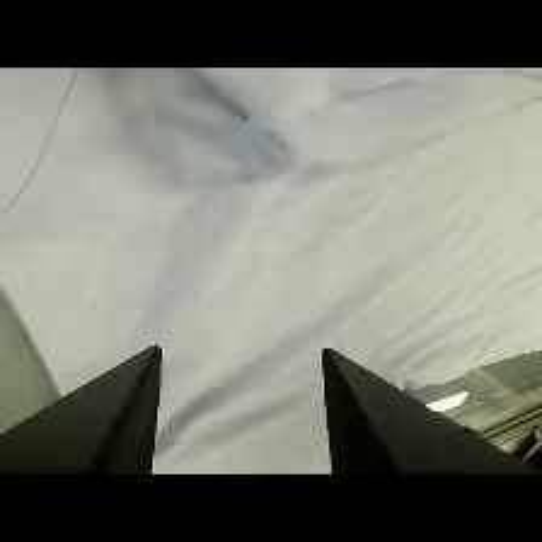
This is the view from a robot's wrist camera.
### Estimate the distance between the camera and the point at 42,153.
171 mm

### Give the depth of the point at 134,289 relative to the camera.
225 mm

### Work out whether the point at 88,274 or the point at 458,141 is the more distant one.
the point at 458,141

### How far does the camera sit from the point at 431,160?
262 mm

